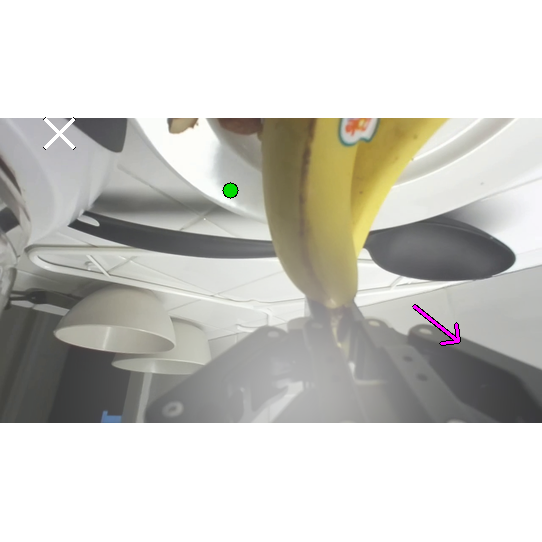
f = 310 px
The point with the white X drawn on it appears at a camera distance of 11.8 centimetres.
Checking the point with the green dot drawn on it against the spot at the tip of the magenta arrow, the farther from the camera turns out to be the point with the green dot drawn on it.
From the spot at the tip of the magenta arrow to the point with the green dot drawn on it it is 13.2 centimetres.
